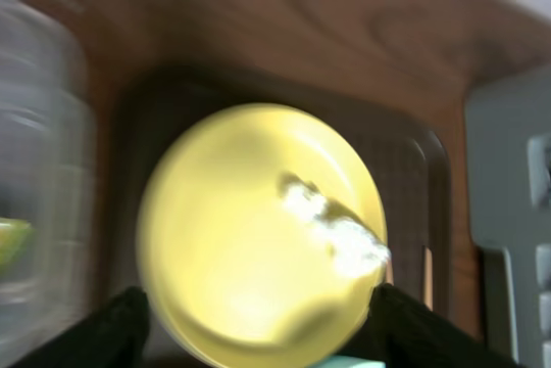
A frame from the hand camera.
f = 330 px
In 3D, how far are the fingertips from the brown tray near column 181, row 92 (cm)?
18.2cm

